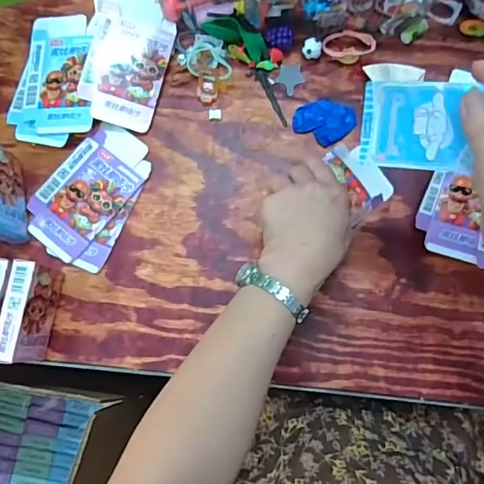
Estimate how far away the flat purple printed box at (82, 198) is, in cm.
52.0
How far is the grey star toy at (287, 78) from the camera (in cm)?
54.6
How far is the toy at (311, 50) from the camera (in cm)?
54.3
